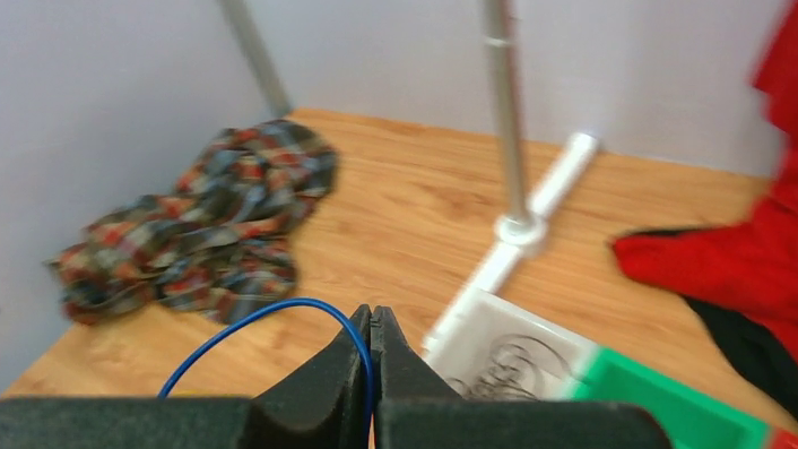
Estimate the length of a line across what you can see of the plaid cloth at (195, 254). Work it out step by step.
Physical span: about 39.8 cm
Edge pixels: (107, 317), (336, 155)
Span in pixels = sqrt((336 - 107)^2 + (317 - 155)^2) = 281 px
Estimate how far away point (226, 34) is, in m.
0.815
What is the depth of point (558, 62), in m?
0.598
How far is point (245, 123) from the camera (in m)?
0.896
